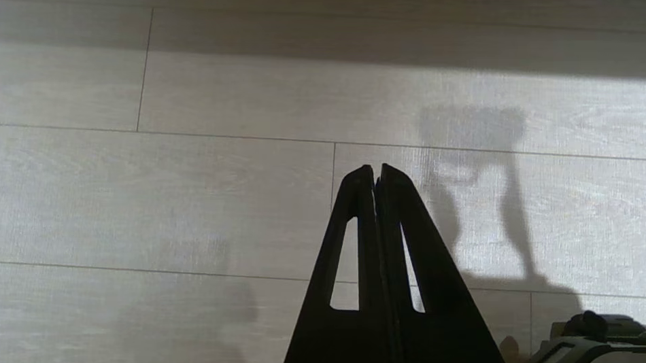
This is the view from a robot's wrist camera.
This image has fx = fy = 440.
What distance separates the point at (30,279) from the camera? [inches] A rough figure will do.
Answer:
24 in
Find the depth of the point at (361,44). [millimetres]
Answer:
659 mm
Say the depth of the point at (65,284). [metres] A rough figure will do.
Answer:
0.62 m
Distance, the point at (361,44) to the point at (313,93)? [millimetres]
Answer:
102 mm
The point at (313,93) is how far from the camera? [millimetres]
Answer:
649 mm
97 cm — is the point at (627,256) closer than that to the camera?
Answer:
yes
